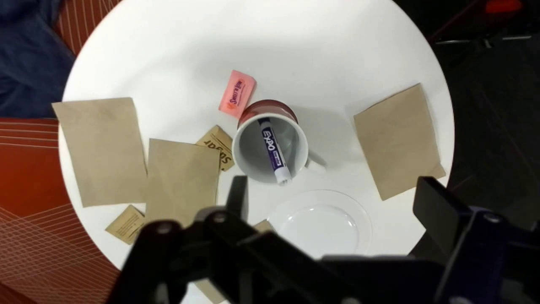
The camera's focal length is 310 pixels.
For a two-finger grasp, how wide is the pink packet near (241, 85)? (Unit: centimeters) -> 3.4
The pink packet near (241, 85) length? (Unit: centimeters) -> 6.0
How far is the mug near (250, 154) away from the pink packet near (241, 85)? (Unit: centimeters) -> 9.7
